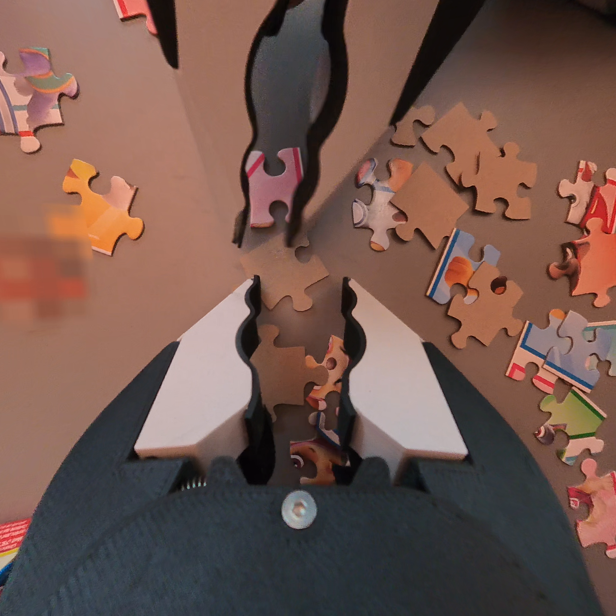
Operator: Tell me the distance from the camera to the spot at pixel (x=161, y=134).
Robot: 150 mm
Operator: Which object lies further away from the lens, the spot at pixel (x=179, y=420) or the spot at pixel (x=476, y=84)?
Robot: The spot at pixel (x=476, y=84)
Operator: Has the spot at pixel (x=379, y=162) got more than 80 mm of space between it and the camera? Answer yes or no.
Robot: Yes
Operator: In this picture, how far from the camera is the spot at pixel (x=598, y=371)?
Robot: 179 mm
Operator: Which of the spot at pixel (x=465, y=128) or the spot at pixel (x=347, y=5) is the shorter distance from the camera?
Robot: The spot at pixel (x=347, y=5)
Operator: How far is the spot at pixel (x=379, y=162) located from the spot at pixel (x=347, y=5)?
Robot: 95 mm
